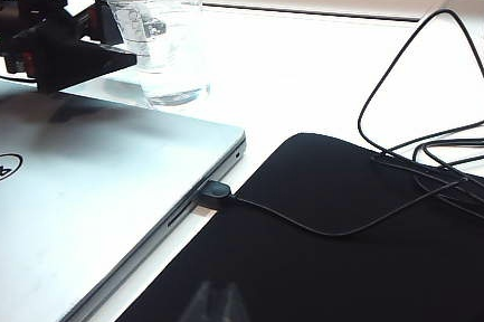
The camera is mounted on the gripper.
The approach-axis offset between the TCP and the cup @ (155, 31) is 34 cm.
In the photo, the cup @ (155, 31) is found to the left of the gripper.
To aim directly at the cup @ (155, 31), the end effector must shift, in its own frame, down.
